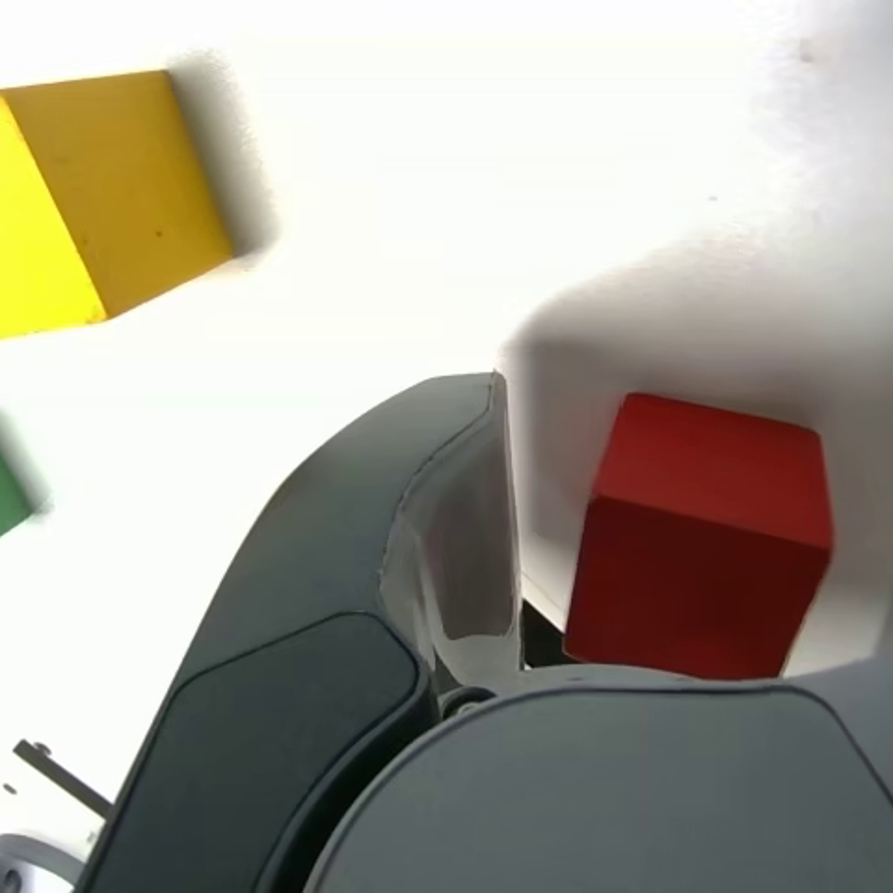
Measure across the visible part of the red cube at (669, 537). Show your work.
Actual span ≈ 3.9 cm
Endpoints: (585, 522), (827, 565)
Apparent span = √((827 - 585)² + (565 - 522)²) = 246 px
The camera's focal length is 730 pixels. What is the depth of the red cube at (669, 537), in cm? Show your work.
Depth = focal length × actual span / apparent span = 730 × 3.9 / 246 = 11.6 cm
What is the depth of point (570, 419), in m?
0.162
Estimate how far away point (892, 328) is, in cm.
13.3
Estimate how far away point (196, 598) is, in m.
0.237
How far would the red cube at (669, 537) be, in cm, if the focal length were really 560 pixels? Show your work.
Depth = focal length × actual span / apparent span = 560 × 3.9 / 246 = 8.9 cm
